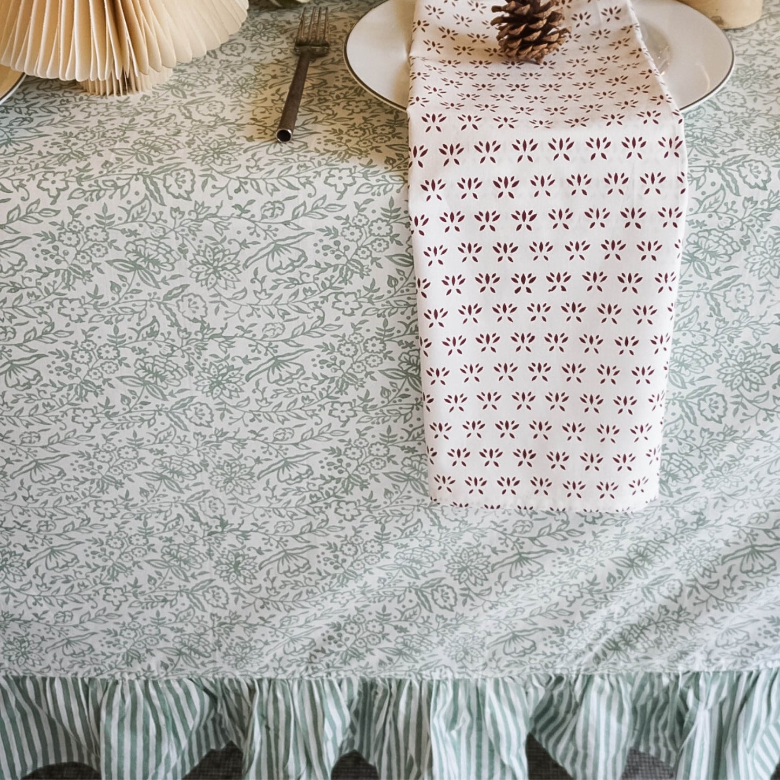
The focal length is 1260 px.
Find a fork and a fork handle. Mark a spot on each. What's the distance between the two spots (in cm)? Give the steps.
Fork: pixel (306, 54), depth ≈ 90.0 cm
Fork handle: pixel (293, 99), depth ≈ 84.5 cm
Gap across the image ≈ 4.5 cm
Depth gap = 90.0 - 84.5 = 5.5 cm
Distance = √(gap across the image² + depth gap²) = √(4.5² + 5.5²) = 7.1 cm
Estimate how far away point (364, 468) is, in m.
0.909
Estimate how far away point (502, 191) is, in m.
0.778
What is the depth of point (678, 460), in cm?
90.9
